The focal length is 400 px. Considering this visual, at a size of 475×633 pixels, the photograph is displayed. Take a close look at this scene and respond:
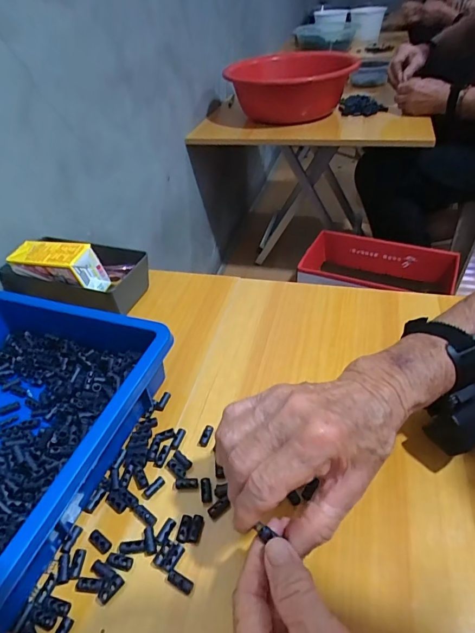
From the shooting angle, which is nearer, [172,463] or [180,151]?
[172,463]

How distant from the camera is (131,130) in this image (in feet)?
2.57

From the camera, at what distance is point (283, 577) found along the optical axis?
21.5 centimetres

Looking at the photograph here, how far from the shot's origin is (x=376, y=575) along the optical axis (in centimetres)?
27.3

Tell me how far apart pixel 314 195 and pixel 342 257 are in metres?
0.19

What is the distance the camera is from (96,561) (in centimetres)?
29.1

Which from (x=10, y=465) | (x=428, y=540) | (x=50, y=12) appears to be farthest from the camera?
(x=50, y=12)

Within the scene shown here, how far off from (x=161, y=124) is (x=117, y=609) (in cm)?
87.8

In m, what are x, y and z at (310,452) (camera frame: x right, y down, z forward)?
(0.041, 0.076, 0.222)

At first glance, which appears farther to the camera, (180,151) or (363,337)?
(180,151)

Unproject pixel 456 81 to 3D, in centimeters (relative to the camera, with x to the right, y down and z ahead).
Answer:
(49.3, -53.1, 89.1)

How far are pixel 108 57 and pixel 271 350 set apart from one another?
61.2 centimetres

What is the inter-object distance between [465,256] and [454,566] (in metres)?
1.01

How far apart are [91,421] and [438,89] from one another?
101.0cm

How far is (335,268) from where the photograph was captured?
3.902 ft

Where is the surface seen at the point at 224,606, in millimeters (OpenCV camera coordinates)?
(-9, 196, 267)

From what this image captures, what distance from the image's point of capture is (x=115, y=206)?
76.2 cm

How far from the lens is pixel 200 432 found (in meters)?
0.37

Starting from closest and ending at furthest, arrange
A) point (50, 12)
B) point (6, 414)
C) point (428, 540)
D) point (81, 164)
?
point (428, 540), point (6, 414), point (50, 12), point (81, 164)

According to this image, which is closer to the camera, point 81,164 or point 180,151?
point 81,164

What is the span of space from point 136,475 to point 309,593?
0.18 m

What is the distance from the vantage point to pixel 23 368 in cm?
43.4

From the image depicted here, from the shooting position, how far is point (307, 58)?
1.09 m
